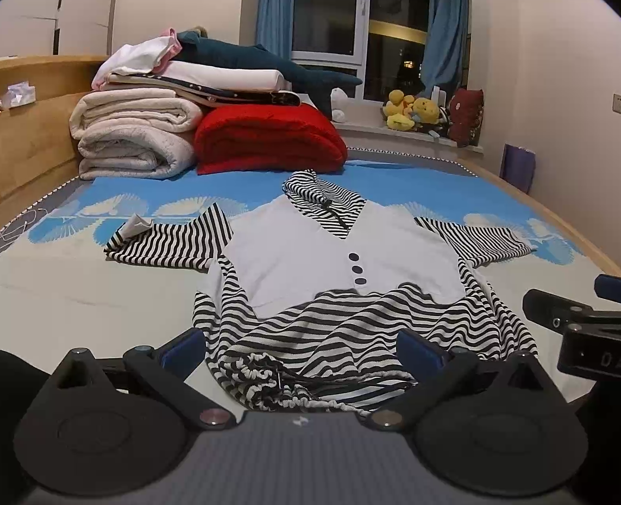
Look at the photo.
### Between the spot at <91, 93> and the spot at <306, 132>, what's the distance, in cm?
96 centimetres

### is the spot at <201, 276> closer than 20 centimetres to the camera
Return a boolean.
false

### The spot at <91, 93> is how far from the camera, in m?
0.86 metres

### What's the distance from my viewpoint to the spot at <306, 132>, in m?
0.99 metres

